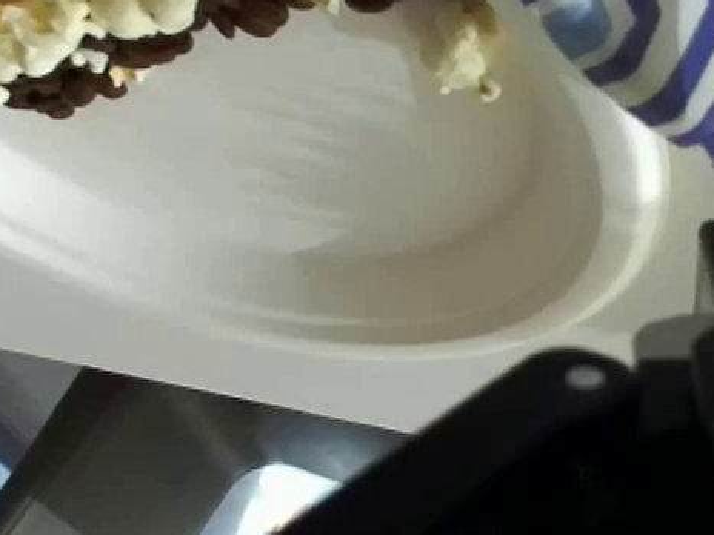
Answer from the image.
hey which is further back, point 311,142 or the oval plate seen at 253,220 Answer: The oval plate seen at 253,220
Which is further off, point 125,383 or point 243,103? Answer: Point 125,383
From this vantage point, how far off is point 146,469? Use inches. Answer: 57.3 inches
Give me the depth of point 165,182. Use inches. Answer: 12.6 inches
